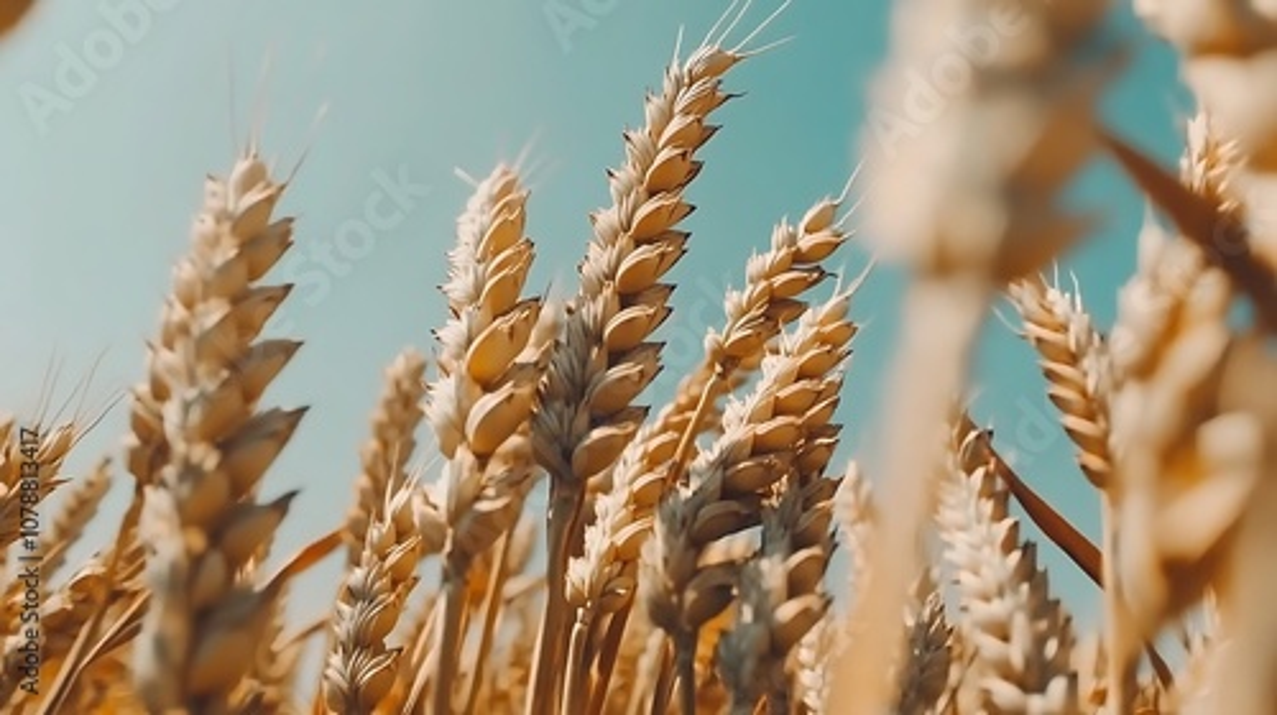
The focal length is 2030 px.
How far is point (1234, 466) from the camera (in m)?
0.333
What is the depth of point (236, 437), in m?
0.410
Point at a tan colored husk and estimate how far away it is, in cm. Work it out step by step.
Position in the image: (386, 445)
Endpoints: (351, 565), (415, 351)
Apparent span = √((415 - 351)² + (565 - 351)²) = 223 px
True span ≈ 8.0 cm
Depth = focal length × true span / apparent span = 2030 × 8.0 / 223 = 72.8 cm
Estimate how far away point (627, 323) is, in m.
0.500
